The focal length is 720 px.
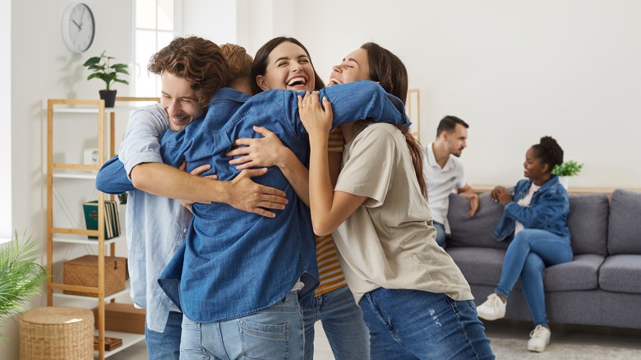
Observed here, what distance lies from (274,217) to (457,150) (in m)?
3.64

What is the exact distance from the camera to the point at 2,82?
12.0 feet

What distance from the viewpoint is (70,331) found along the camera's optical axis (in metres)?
3.56

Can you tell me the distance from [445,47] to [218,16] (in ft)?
6.43

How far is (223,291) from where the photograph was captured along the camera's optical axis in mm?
1464

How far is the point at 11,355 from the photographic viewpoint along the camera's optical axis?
12.2ft

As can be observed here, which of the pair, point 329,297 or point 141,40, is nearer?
point 329,297

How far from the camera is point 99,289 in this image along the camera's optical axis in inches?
152

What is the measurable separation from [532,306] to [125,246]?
8.59 feet

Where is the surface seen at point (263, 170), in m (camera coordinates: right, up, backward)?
(-0.12, 0.02, -1.53)

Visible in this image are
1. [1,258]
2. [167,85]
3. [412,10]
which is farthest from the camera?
[412,10]

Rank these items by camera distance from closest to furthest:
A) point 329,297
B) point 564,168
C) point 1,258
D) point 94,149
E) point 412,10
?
point 329,297, point 1,258, point 94,149, point 564,168, point 412,10

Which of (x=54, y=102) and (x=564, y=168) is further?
(x=564, y=168)

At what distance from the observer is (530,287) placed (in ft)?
14.3

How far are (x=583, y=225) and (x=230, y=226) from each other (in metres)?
3.76

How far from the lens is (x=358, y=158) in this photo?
1.56 m

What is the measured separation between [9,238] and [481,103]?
395cm

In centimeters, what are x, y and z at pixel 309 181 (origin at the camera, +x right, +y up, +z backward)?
(-2, 0, -156)

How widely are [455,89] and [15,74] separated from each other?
372cm

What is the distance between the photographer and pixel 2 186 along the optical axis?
3697 mm

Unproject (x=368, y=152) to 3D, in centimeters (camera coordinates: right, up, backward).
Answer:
(10, 6, -156)

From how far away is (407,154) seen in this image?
5.32 ft
